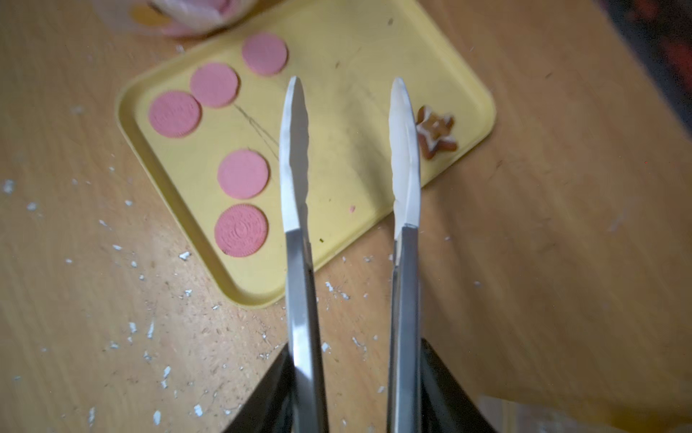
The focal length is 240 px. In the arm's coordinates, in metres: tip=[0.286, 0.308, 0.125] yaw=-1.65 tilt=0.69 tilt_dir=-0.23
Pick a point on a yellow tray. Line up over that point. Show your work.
Yellow tray: pixel (349, 48)
Spot straight below the gripper: (334, 309)
Gap right in the picture ≈ 0.009 m
Gap up in the picture ≈ 0.242 m
Picture right, in the arm's axes = (cos(yaw), sin(yaw)) = (cos(-1.65), sin(-1.65)) = (-0.079, -0.997)
Picture up, in the arm's axes = (-sin(yaw), cos(yaw)) = (0.997, -0.079)
Move = gap right × picture right + gap up × picture up = 0.009 × (-0.079, -0.997) + 0.242 × (0.997, -0.079) = (0.241, -0.028) m
Target = tip + move = (0.286, 0.308) + (0.241, -0.028) = (0.527, 0.280) m
Length of the move = √(0.241² + (-0.028)²) = 0.243 m
Lined up to begin with (within 0.02 m)? 0.243 ≥ 0.02, so no
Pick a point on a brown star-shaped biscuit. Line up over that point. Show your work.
Brown star-shaped biscuit: pixel (436, 131)
Spot straight below the gripper: (334, 309)
Gap right in the picture ≈ 0.091 m
Gap up in the picture ≈ 0.151 m
Picture right, in the arm's axes = (cos(yaw), sin(yaw)) = (cos(-1.65), sin(-1.65)) = (-0.079, -0.997)
Picture up, in the arm's axes = (-sin(yaw), cos(yaw)) = (0.997, -0.079)
Move = gap right × picture right + gap up × picture up = 0.091 × (-0.079, -0.997) + 0.151 × (0.997, -0.079) = (0.143, -0.103) m
Target = tip + move = (0.286, 0.308) + (0.143, -0.103) = (0.429, 0.205) m
Length of the move = √(0.143² + (-0.103)²) = 0.176 m
Lined up to begin with (within 0.02 m)? 0.176 ≥ 0.02, so no
